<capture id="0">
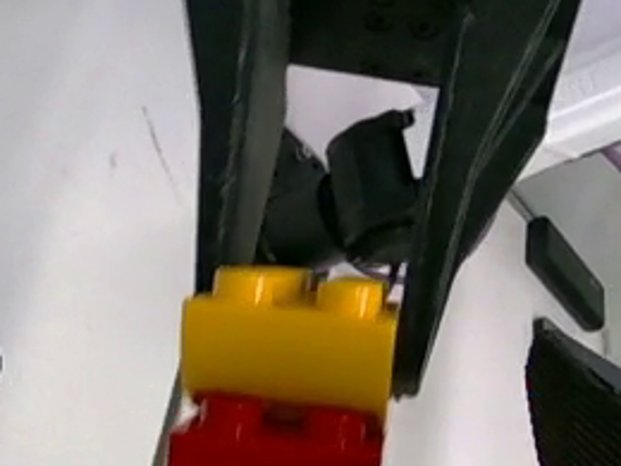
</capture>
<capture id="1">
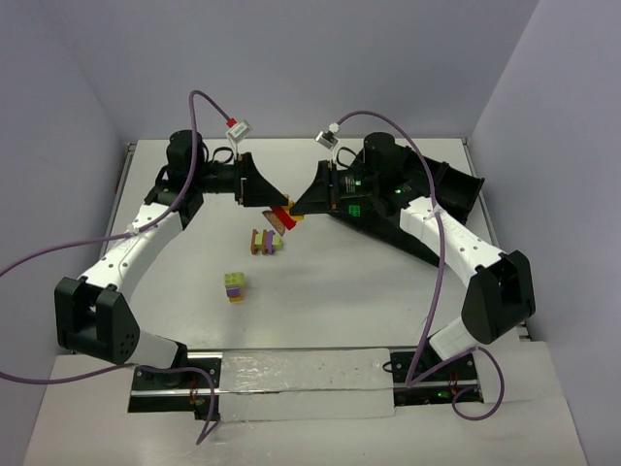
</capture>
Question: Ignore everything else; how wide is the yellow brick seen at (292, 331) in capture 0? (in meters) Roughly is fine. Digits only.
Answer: 0.02

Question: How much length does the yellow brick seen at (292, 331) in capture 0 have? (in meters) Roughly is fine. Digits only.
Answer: 0.03

